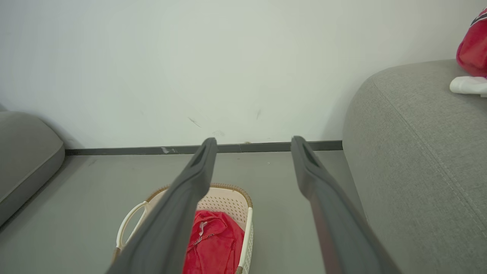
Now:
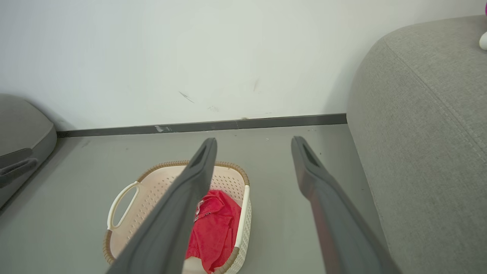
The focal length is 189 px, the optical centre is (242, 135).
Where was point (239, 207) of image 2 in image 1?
[242, 229]
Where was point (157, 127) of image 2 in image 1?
[163, 148]
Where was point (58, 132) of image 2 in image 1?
[66, 150]
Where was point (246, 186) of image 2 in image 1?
[249, 208]
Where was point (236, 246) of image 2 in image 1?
[240, 265]
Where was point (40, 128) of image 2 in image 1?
[50, 145]
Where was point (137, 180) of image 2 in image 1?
[146, 200]
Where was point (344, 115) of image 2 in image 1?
[340, 142]
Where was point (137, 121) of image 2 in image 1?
[145, 142]
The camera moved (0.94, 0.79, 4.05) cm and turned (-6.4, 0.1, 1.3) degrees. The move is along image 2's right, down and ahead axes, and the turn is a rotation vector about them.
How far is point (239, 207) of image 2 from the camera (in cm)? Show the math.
Match in image 1: (242, 229)
Lens distortion: small
With the camera's turn undone = (242, 229) rotated by (6.4, -0.1, -1.3) degrees = (243, 204)
Disparity in x = 243 - 239 = 4 px, too small to triangulate
Estimated depth ~ 49.3 cm
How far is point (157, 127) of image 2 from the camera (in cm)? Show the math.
Match in image 1: (163, 148)
Lens distortion: small
With the camera's turn undone = (163, 148) rotated by (6.4, -0.1, -1.3) degrees = (163, 129)
Disparity in x = 163 - 157 = 6 px, too small to triangulate
Estimated depth ~ 80.6 cm
